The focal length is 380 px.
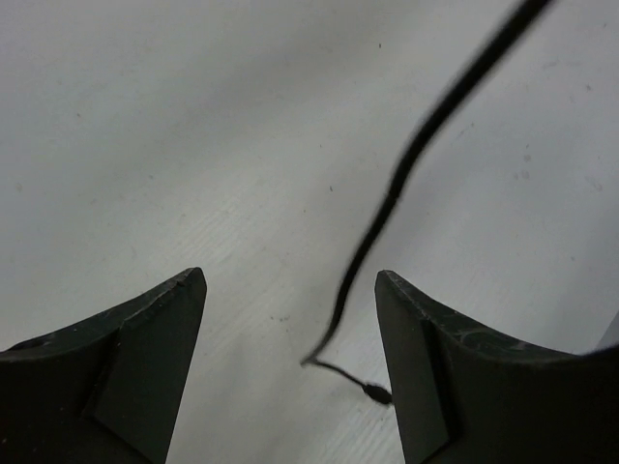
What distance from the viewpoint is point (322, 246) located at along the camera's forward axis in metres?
0.253

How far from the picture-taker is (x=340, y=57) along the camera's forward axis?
317mm

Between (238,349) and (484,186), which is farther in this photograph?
(484,186)

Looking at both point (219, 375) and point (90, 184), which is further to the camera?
point (90, 184)

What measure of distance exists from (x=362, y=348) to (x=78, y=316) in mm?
173

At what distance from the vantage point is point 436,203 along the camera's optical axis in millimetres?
270

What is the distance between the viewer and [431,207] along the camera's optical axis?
0.881 ft

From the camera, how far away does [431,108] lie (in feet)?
0.990

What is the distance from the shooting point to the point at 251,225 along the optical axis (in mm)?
256

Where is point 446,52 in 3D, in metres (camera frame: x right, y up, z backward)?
(0.125, 0.158, -0.325)

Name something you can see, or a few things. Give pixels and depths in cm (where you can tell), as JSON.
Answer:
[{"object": "thin black cord", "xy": [387, 208]}, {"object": "tabletop", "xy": [145, 116], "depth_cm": 28.5}]

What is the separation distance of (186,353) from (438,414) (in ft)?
0.283

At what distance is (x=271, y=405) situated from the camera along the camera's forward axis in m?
0.216

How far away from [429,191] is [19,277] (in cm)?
27.8

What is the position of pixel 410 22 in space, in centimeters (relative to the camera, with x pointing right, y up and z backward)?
(9.7, 19.1, -33.7)

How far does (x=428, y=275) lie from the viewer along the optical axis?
0.819 ft

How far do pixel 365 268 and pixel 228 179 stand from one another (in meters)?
0.113
